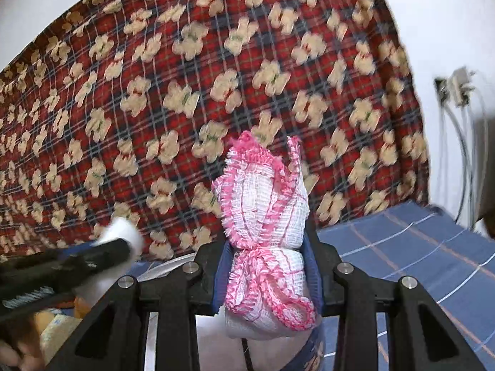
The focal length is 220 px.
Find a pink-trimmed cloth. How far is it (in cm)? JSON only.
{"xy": [262, 196], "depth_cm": 10.2}
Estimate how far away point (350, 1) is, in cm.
40.0
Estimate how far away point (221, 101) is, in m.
0.403
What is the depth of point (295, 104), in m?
0.421
